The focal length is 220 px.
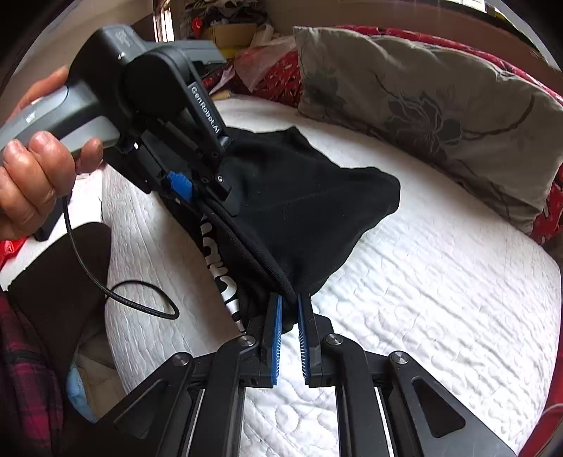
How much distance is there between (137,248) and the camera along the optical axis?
0.238 m

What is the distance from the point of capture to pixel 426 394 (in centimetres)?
4.5

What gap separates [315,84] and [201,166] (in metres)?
0.463

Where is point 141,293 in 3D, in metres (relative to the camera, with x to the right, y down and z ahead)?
(-0.164, 0.059, 0.199)

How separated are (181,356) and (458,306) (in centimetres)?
22.6

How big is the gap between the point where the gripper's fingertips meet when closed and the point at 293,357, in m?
0.056

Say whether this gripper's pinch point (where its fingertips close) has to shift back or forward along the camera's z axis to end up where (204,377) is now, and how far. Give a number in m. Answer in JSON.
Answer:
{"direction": "back", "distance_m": 0.068}

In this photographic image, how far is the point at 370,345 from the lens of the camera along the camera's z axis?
0.148m

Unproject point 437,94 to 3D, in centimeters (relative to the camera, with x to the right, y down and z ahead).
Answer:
(25.3, -24.6, 23.2)

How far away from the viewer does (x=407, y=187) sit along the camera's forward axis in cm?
27.5

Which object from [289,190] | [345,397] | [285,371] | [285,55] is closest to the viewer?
[345,397]

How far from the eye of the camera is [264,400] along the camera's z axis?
0.129 m

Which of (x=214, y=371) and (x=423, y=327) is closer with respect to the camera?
(x=214, y=371)

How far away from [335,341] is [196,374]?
0.174 ft

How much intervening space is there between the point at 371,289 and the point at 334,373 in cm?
13.2

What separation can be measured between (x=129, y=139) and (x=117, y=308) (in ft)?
0.645

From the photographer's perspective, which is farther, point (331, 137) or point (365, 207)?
point (331, 137)

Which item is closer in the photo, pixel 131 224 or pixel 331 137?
pixel 131 224

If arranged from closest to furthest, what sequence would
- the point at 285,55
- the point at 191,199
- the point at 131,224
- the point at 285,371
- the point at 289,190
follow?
the point at 285,371 < the point at 191,199 < the point at 289,190 < the point at 131,224 < the point at 285,55

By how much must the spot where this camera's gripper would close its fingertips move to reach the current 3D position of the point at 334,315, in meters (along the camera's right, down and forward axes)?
(0.039, 0.025, 0.039)

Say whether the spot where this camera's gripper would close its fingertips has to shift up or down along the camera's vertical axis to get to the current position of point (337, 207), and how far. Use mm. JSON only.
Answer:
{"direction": "up", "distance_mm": 65}

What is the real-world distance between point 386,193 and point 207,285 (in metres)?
0.195

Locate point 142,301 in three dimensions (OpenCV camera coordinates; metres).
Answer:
(-0.159, 0.066, 0.193)

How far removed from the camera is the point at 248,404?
0.127 meters

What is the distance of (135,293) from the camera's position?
0.200 meters

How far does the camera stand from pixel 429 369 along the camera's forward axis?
0.125 meters

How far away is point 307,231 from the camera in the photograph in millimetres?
169
